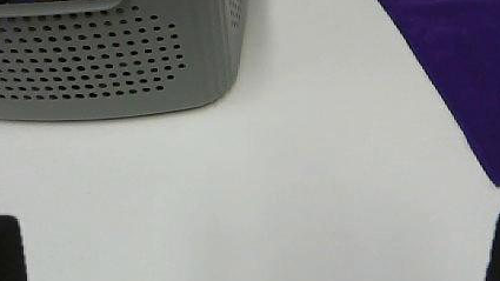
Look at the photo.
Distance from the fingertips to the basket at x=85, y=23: 30.7 cm.
